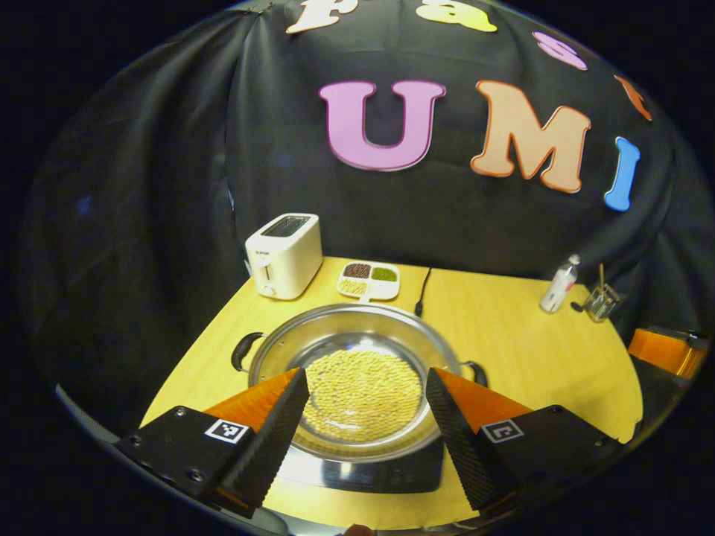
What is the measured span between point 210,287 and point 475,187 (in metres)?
0.850

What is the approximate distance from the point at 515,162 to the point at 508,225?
0.622 feet

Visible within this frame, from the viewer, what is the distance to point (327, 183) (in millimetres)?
587

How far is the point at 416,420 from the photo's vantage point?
254 millimetres

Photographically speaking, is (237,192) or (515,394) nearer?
(515,394)

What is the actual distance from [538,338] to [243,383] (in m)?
0.624

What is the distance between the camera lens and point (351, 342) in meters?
0.373

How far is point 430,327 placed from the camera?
1.082ft

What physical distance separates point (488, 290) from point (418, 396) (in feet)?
1.359

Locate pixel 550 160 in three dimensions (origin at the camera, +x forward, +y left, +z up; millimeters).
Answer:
(364, -450, 294)

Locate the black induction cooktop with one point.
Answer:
[367,473]

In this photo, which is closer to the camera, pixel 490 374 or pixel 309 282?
pixel 490 374

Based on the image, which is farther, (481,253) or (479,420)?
(481,253)

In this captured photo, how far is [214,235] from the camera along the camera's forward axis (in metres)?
0.659

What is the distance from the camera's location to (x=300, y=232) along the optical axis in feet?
1.753

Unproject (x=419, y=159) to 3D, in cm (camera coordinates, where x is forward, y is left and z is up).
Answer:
(48.7, -14.1, 28.6)

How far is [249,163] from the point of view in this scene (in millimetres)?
588

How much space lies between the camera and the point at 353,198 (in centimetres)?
59.5
